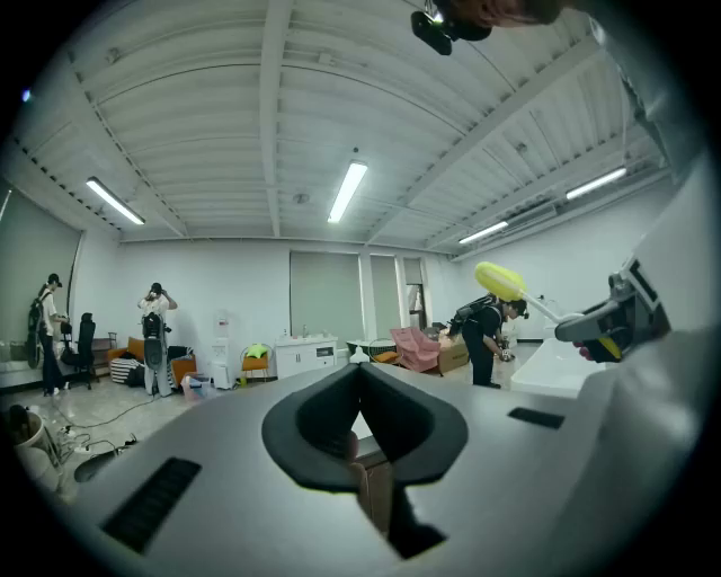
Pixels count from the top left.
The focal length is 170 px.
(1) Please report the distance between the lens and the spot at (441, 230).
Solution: 3.719 m
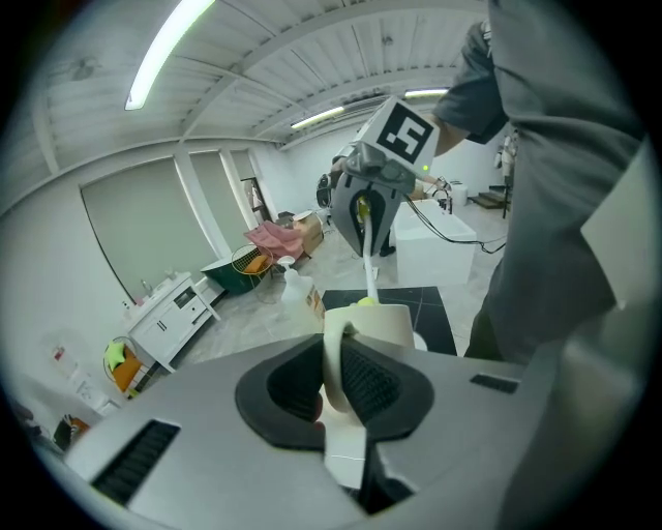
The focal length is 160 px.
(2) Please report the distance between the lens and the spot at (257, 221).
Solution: 3.625 m
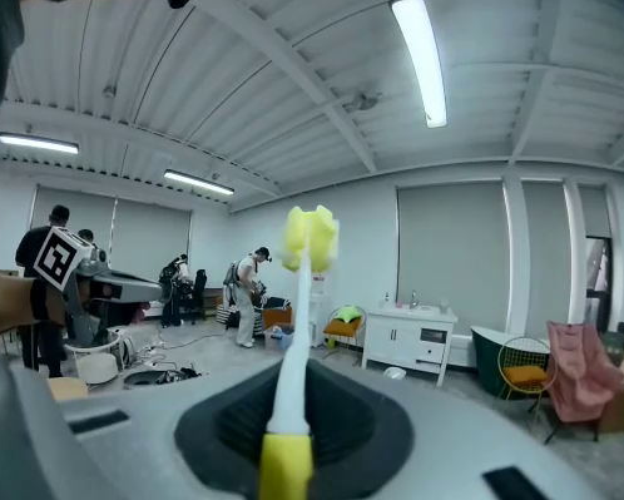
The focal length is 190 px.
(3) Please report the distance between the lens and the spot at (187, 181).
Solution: 2.510 m
